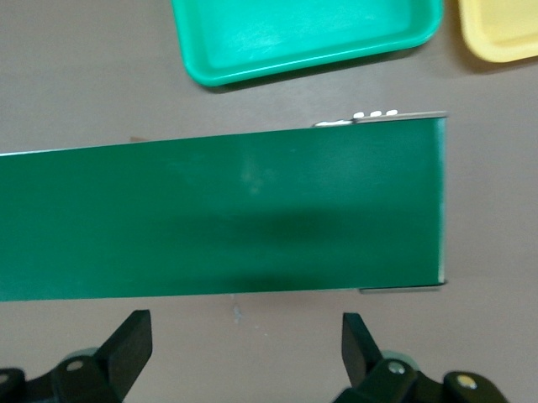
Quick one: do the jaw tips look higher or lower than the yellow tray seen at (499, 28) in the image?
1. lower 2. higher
1.
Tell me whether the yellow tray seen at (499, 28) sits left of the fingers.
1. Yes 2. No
2.
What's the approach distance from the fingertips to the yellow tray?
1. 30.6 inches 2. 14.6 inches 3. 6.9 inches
3.
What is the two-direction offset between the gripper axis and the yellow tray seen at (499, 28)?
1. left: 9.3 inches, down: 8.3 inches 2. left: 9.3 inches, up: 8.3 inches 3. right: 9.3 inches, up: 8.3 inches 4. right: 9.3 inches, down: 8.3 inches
3.
